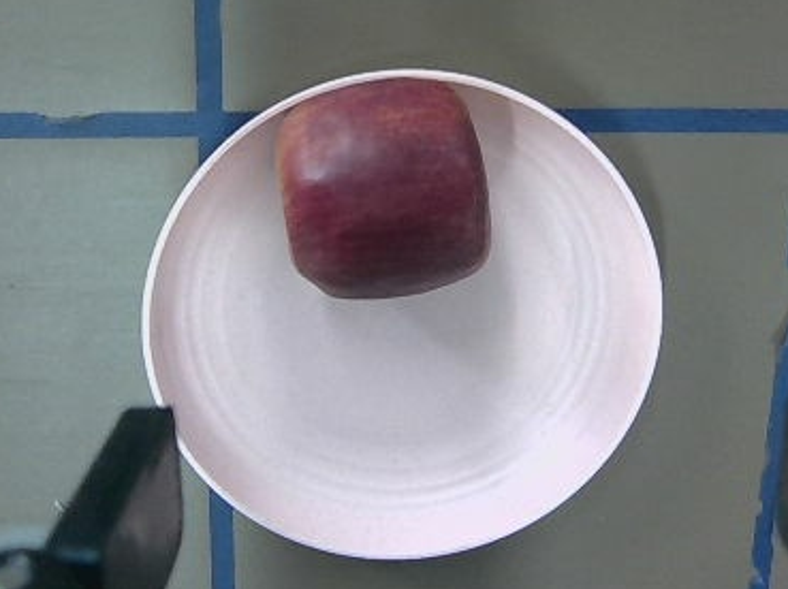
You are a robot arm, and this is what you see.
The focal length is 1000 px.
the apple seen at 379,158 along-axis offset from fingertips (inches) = 6.4
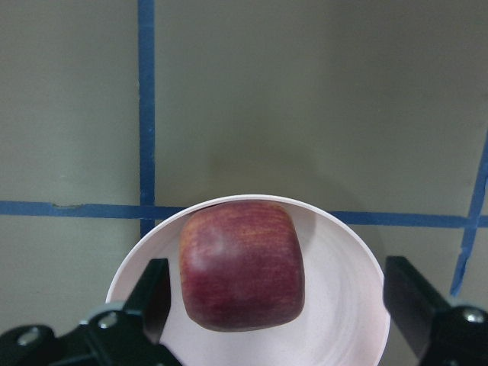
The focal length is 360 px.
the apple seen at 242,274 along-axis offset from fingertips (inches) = 0.7
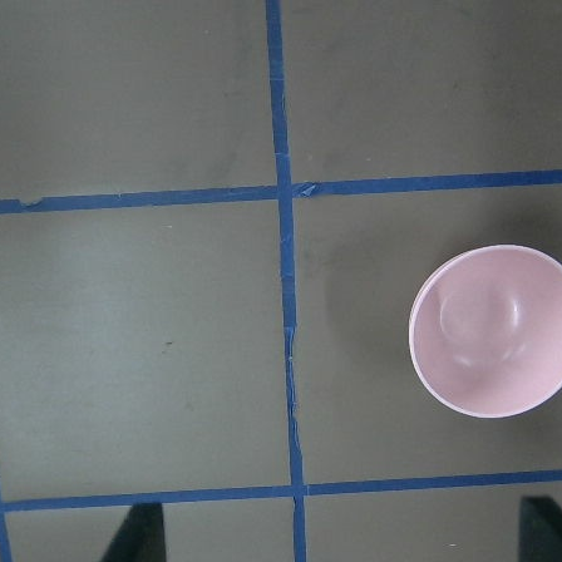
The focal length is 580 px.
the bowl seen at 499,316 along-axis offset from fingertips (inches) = 11.0
